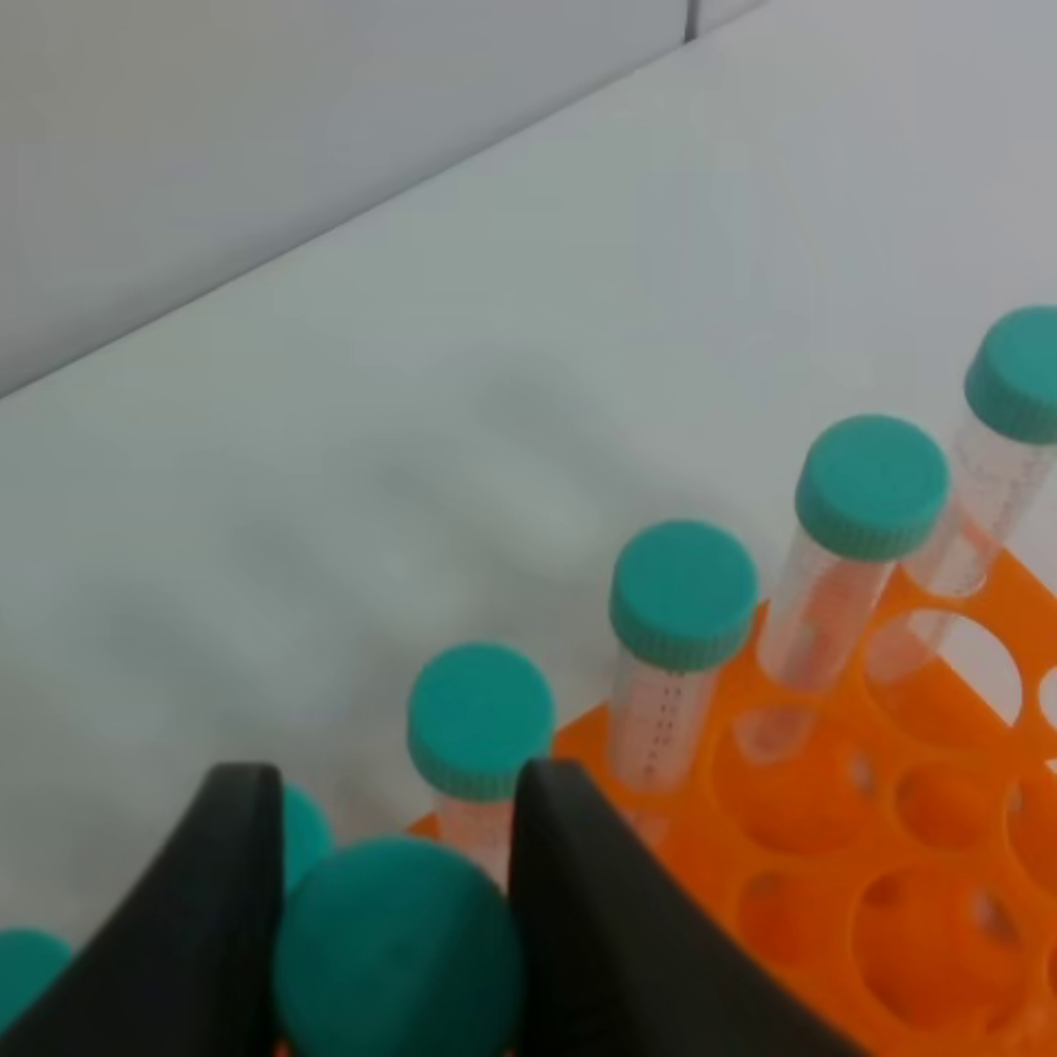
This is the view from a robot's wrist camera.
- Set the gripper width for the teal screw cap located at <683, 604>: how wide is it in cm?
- 2.0 cm
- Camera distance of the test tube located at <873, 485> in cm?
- 19.6 cm
